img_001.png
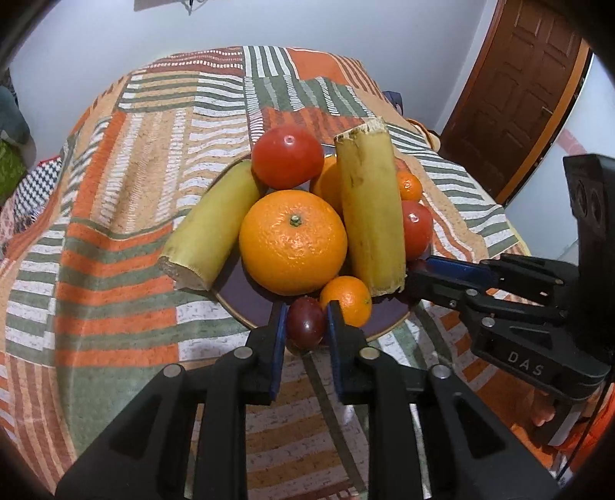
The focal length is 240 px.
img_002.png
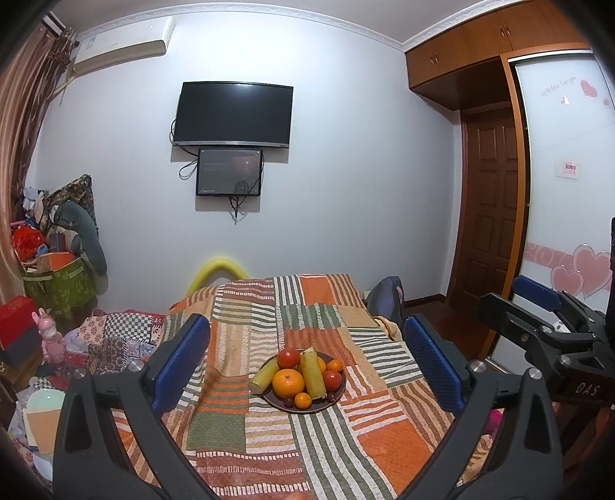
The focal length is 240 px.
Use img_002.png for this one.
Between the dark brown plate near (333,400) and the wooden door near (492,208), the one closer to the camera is the dark brown plate.
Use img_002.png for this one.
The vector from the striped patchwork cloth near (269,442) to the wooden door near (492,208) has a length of 224 cm.
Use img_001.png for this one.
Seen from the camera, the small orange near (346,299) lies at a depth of 13 cm.
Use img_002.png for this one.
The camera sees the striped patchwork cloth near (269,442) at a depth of 30 cm.
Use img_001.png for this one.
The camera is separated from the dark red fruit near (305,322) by 11 cm.
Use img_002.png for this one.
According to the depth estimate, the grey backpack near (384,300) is 163 cm from the camera.
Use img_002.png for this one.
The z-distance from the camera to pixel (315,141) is 149 cm.
